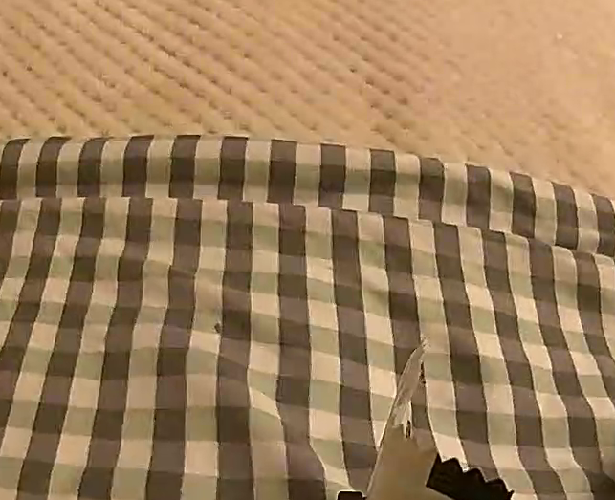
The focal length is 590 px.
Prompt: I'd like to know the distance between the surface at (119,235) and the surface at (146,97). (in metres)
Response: about 0.070 metres

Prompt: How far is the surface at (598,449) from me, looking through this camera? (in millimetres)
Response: about 157 millimetres

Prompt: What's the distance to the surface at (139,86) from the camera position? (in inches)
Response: about 9.6 inches

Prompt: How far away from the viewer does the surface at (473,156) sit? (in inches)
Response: about 9.3 inches

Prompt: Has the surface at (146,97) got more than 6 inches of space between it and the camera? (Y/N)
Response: Y

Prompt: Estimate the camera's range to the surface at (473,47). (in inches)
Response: about 11.0 inches

